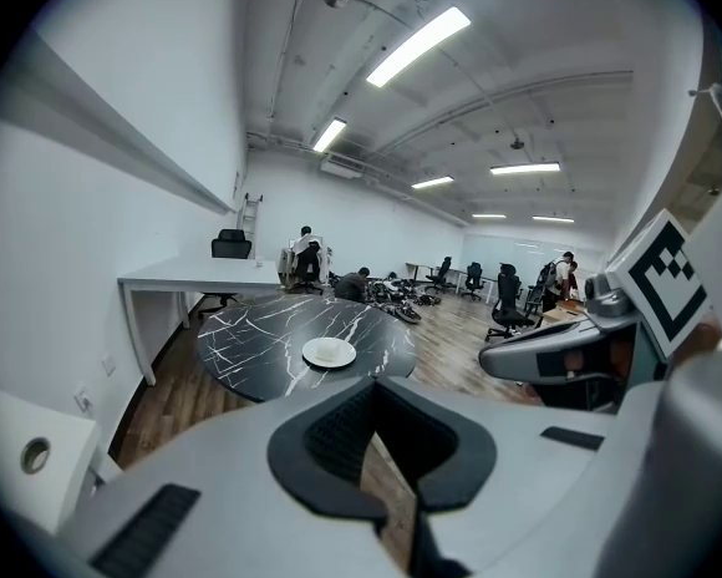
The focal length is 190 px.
From where the camera stands, is pixel <522, 180> or the plate at <314, 356> closer? The plate at <314, 356>.
Using depth, how far is the plate at <314, 356> from pixel <391, 132>? Round it. Say it as you would aloud. Four hundred thirty-four centimetres.
Please tell me the depth of pixel <202, 305> as seen from the camera. Round it. Say it as you would aloud. Two hundred fifteen centimetres.
Roughly how far is pixel <237, 269> from pixel <522, 180> in the actual scene? Round it. Say it as you would aloud. Six hundred forty-four centimetres.
Report the depth value at pixel <391, 132>. Round it. Say it as you would aloud. Three hundred fourteen centimetres.
What's the depth to pixel <237, 269>? Round it. Say it as you would aloud. One hundred thirty centimetres.
From this vantage point, how far off is pixel <324, 334>? Round it. Say it as you would aloud. Sixty-five centimetres.
